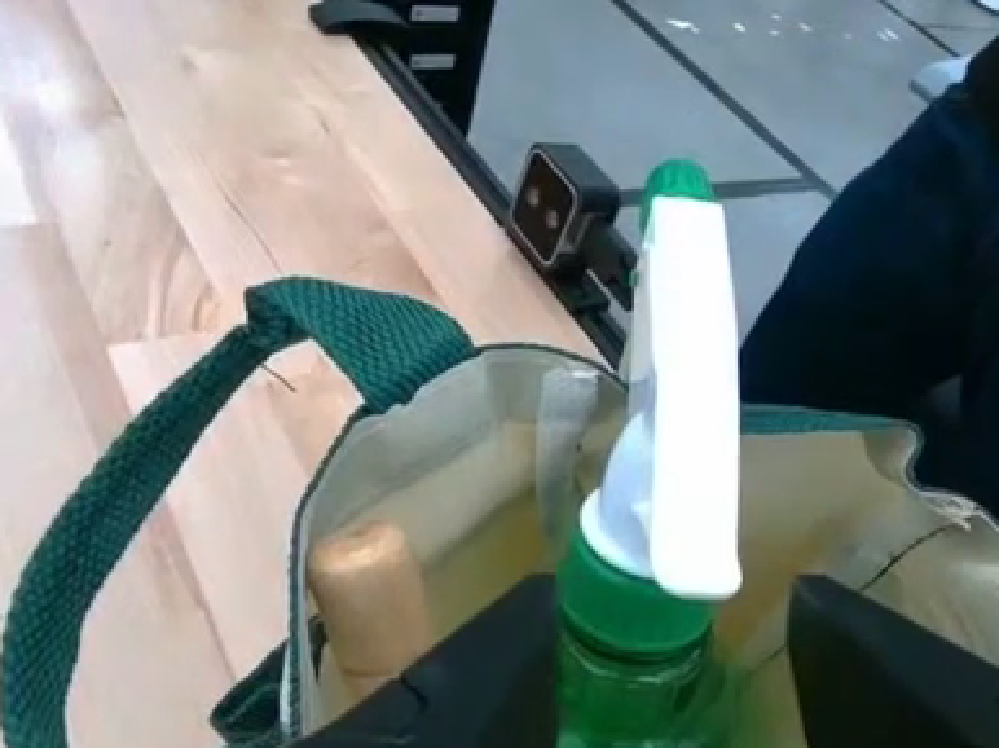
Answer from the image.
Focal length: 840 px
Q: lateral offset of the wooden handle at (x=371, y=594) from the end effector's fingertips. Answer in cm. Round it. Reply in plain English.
Maybe 5 centimetres to the left.
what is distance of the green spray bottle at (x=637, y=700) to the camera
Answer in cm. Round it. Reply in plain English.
Somewhere near 13 centimetres.
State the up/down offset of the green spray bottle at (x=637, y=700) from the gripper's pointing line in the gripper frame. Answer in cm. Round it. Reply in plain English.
2 centimetres down in the wrist view.
